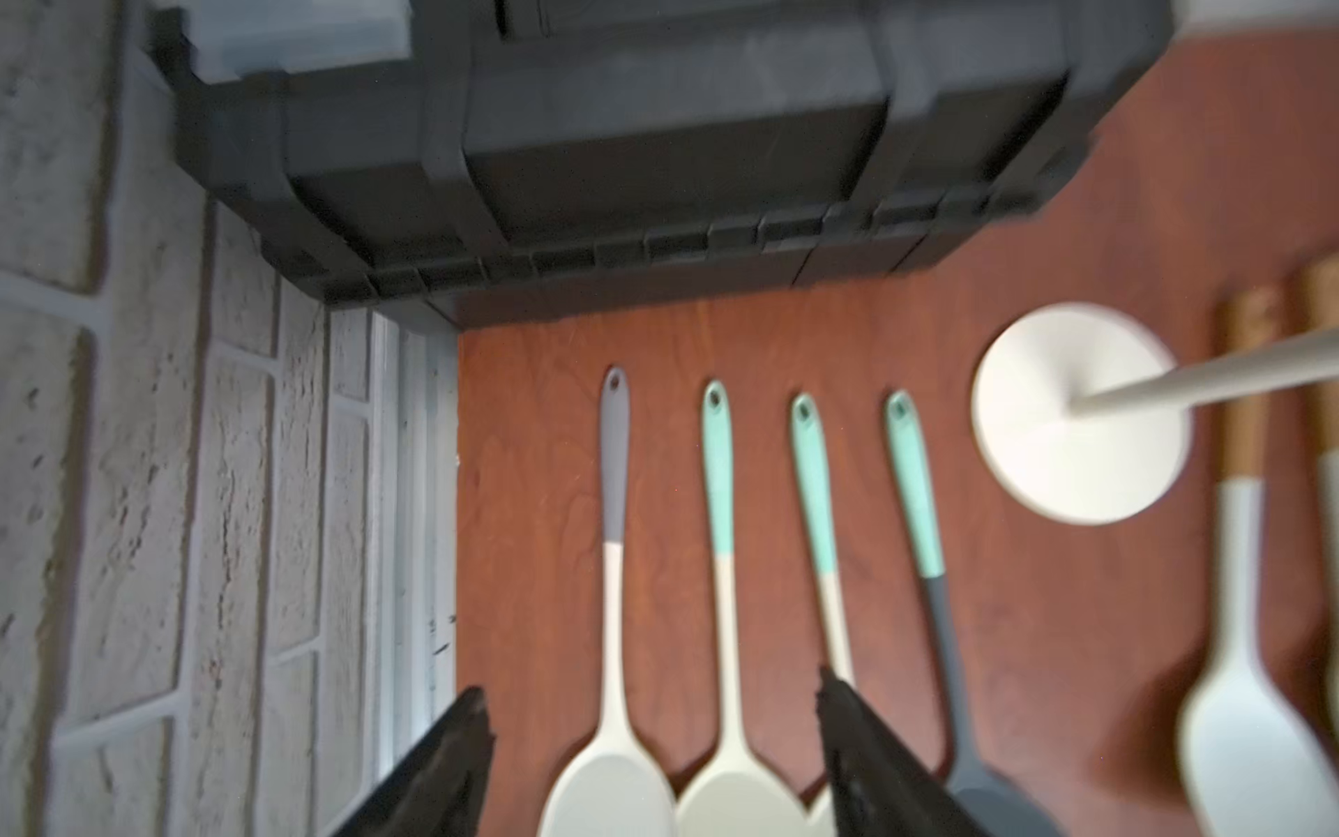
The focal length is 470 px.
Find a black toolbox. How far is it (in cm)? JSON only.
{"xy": [593, 155], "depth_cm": 19.4}
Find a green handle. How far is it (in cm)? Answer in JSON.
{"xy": [718, 457], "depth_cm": 32.9}
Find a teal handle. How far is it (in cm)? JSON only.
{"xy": [904, 425], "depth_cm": 32.7}
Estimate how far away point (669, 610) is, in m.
0.330
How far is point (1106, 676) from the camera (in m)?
0.310
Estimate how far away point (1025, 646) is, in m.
0.315
